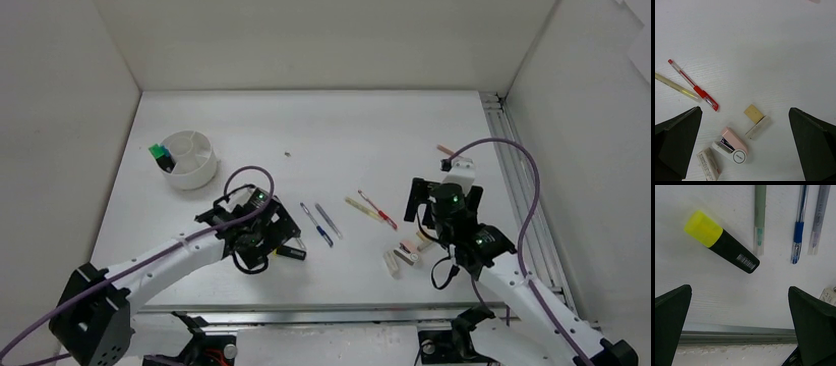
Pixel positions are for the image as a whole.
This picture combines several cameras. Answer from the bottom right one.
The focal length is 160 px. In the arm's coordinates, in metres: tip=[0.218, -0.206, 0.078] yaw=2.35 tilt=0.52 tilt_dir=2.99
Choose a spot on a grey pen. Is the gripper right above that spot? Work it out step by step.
Grey pen: pixel (759, 207)
Spot straight below the gripper: (718, 257)
Error right in the image ≈ 0.050 m
Error up in the image ≈ 0.056 m
Image right, in the arm's axes = (cos(yaw), sin(yaw)) = (cos(2.35), sin(2.35)) = (-0.703, 0.711)
Image up, in the arm's axes = (-sin(yaw), cos(yaw)) = (-0.711, -0.703)
Move = error right × image right + error up × image up = 0.050 × (-0.703, 0.711) + 0.056 × (-0.711, -0.703) = (-0.075, -0.004) m
New position = tip + move = (0.218, -0.206) + (-0.075, -0.004) = (0.143, -0.210) m
Distance to move = √((-0.075)² + (-0.004)²) = 0.075 m
Lined up (within 0.02 m)? 0.075 ≥ 0.02, so no
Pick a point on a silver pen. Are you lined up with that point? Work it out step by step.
Silver pen: pixel (819, 213)
Spot straight below the gripper: (718, 257)
Error right in the image ≈ 0.143 m
Error up in the image ≈ 0.041 m
Image right, in the arm's axes = (cos(yaw), sin(yaw)) = (cos(2.35), sin(2.35)) = (-0.703, 0.711)
Image up, in the arm's axes = (-sin(yaw), cos(yaw)) = (-0.711, -0.703)
Move = error right × image right + error up × image up = 0.143 × (-0.703, 0.711) + 0.041 × (-0.711, -0.703) = (-0.130, 0.073) m
New position = tip + move = (0.218, -0.206) + (-0.130, 0.073) = (0.088, -0.133) m
Distance to move = √((-0.130)² + 0.073²) = 0.149 m
Lined up (within 0.02 m)? 0.149 ≥ 0.02, so no
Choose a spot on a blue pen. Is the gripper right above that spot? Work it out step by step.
Blue pen: pixel (800, 218)
Spot straight below the gripper: (718, 257)
Error right in the image ≈ 0.113 m
Error up in the image ≈ 0.037 m
Image right, in the arm's axes = (cos(yaw), sin(yaw)) = (cos(2.35), sin(2.35)) = (-0.703, 0.711)
Image up, in the arm's axes = (-sin(yaw), cos(yaw)) = (-0.711, -0.703)
Move = error right × image right + error up × image up = 0.113 × (-0.703, 0.711) + 0.037 × (-0.711, -0.703) = (-0.106, 0.054) m
New position = tip + move = (0.218, -0.206) + (-0.106, 0.054) = (0.112, -0.152) m
Distance to move = √((-0.106)² + 0.054²) = 0.119 m
Lined up (within 0.02 m)? 0.119 ≥ 0.02, so no
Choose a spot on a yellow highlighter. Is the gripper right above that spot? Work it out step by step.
Yellow highlighter: pixel (720, 241)
Spot straight below the gripper: (718, 257)
Error right in the image ≈ 0.000 m
Error up in the image ≈ 0.027 m
Image right, in the arm's axes = (cos(yaw), sin(yaw)) = (cos(2.35), sin(2.35)) = (-0.703, 0.711)
Image up, in the arm's axes = (-sin(yaw), cos(yaw)) = (-0.711, -0.703)
Move = error right × image right + error up × image up = 0.000 × (-0.703, 0.711) + 0.027 × (-0.711, -0.703) = (-0.019, -0.019) m
New position = tip + move = (0.218, -0.206) + (-0.019, -0.019) = (0.199, -0.225) m
Distance to move = √((-0.019)² + (-0.019)²) = 0.027 m
Lined up (within 0.02 m)? 0.027 ≥ 0.02, so no
